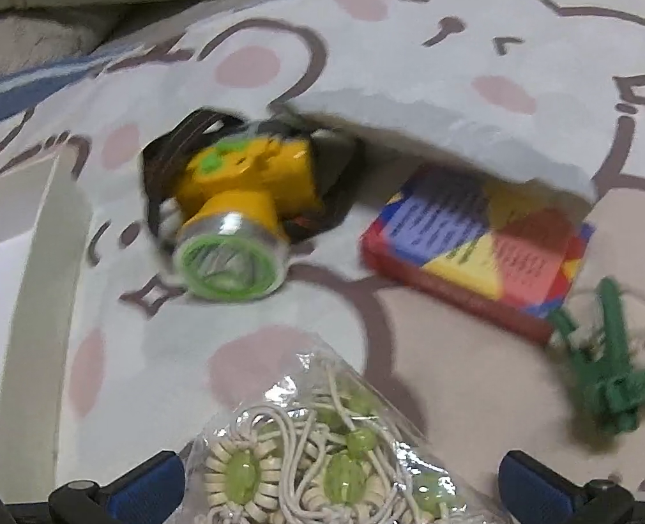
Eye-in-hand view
Input: Quick one: depth of the surface at (x=624, y=193)?
Output: 0.211 m
Input: Would you say the surface at (x=629, y=128) or the surface at (x=609, y=471) is farther from the camera?
Output: the surface at (x=629, y=128)
Input: Need depth of the surface at (x=438, y=130) from the camera.
Output: 0.189 m
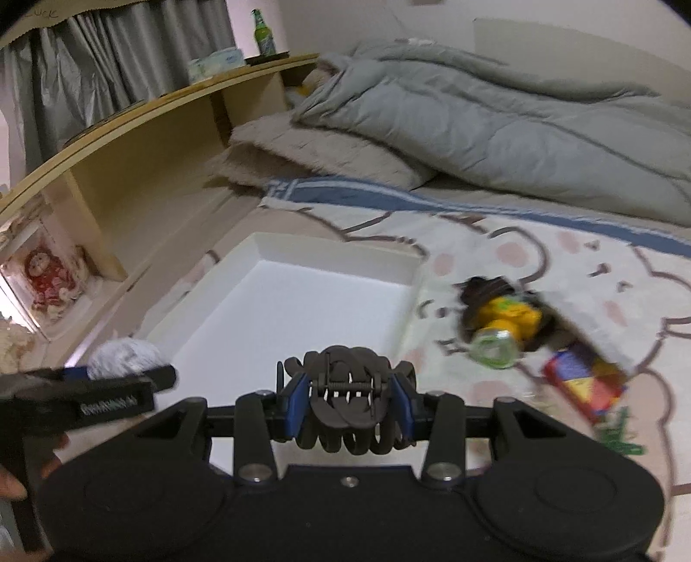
Input: Quick one: depth of the surface at (x=187, y=382)?
Output: 0.342 m
Input: Would you say the surface at (x=177, y=174) or the surface at (x=418, y=389) is farther from the camera?
Output: the surface at (x=177, y=174)
Input: Need depth of the surface at (x=120, y=106) from the camera.
Output: 0.586 m
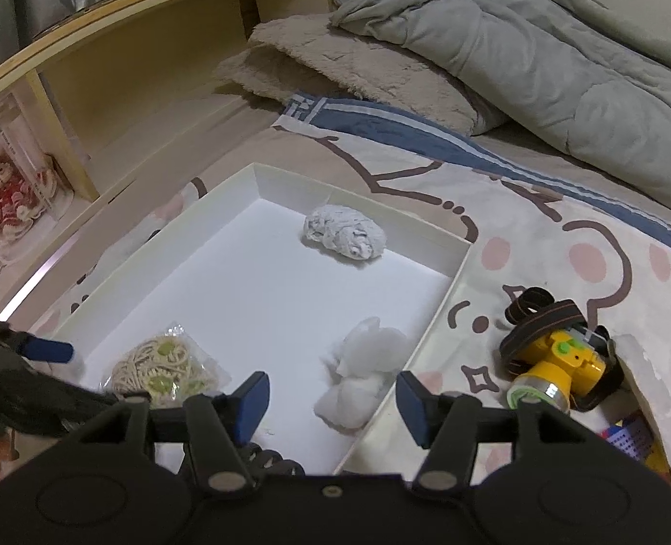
Input: Quick one: depth of the surface at (x=518, y=542)?
Output: 0.036 m
Input: Would you say the surface at (x=528, y=61) or the surface at (x=130, y=412) is farther from the camera?
Output: the surface at (x=528, y=61)
Input: Need depth of the surface at (x=520, y=271) from the camera.
Output: 0.323 m
